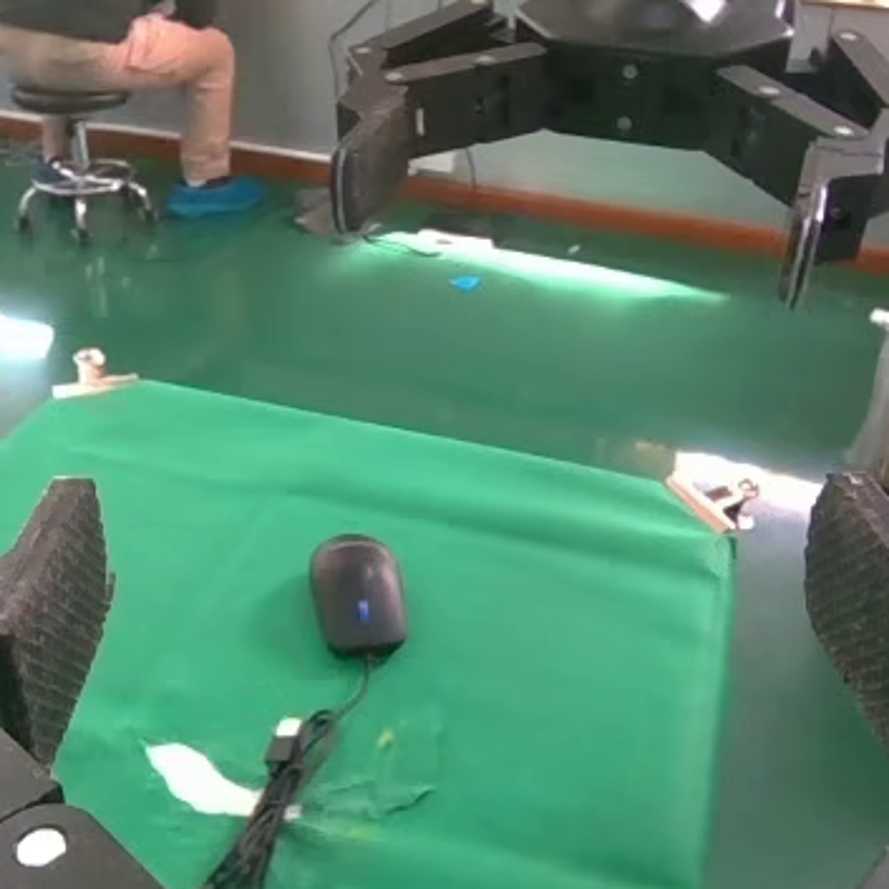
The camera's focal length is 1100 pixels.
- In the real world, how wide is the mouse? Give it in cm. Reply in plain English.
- About 6.5 cm across.
